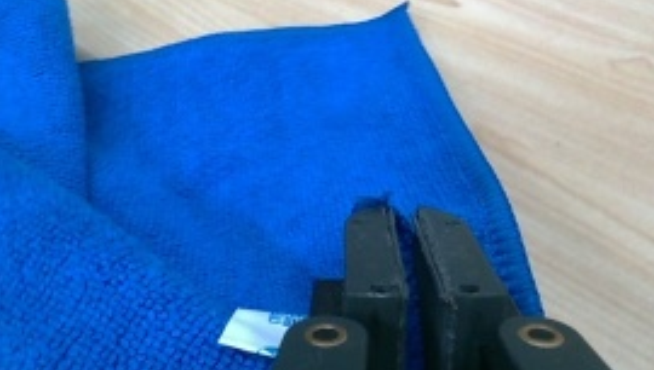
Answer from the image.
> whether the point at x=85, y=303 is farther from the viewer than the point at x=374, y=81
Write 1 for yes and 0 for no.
0
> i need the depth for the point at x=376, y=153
6.9 inches
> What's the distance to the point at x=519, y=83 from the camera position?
7.6 inches
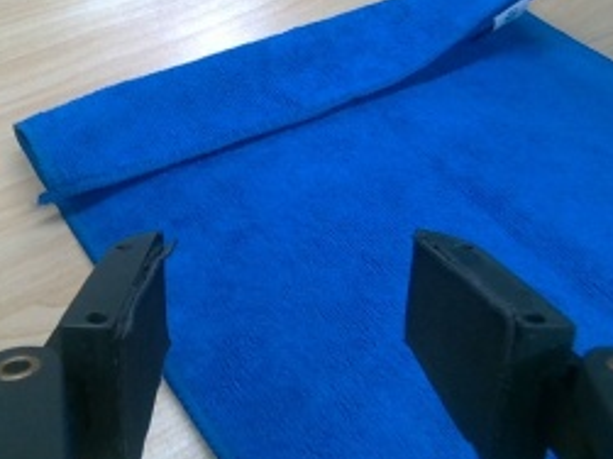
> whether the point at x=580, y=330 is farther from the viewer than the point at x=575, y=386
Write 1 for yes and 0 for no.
1
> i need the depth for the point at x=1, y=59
9.8 inches
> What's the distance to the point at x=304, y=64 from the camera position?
10.4 inches
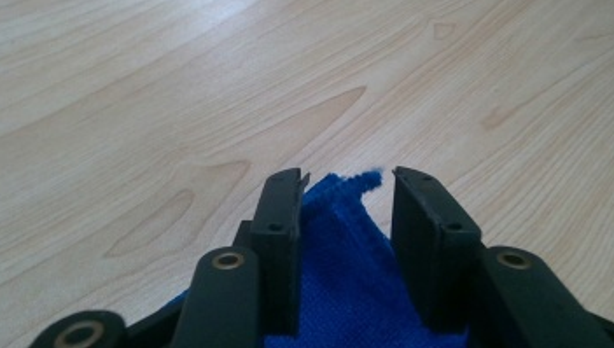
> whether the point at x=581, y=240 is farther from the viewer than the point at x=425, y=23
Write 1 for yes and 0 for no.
0
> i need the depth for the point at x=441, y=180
6.6 inches
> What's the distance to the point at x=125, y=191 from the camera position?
5.5 inches
